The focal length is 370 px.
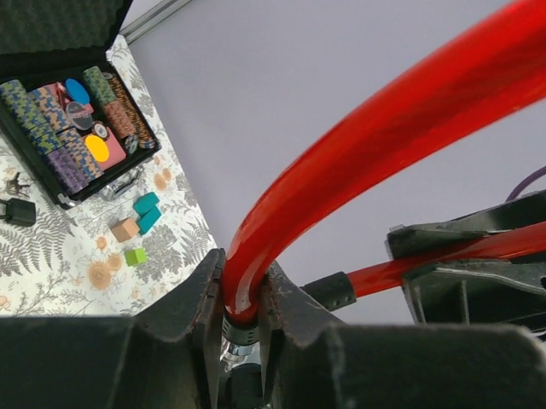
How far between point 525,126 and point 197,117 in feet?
2.244

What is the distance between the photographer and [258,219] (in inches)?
3.37

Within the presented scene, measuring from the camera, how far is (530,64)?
0.177ft

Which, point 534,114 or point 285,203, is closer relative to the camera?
point 285,203

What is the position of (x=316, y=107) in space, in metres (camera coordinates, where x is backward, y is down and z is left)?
(-0.814, -0.211, -0.092)

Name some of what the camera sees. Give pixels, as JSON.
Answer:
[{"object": "cable", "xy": [282, 214]}]

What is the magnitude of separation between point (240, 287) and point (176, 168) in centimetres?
80.5

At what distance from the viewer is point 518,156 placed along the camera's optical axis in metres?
0.744

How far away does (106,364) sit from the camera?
3.1cm

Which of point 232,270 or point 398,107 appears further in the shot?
point 232,270

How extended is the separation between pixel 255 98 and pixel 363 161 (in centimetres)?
81.0

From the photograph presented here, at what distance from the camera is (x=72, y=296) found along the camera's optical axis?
504 mm

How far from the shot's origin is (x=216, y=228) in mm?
948

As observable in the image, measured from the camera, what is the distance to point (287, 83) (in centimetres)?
81.6

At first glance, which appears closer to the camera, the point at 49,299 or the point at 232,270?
the point at 232,270

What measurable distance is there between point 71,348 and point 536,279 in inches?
8.36

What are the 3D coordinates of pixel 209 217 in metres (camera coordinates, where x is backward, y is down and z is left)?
(-0.945, 0.035, 0.167)

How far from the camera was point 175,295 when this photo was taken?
9.1 centimetres
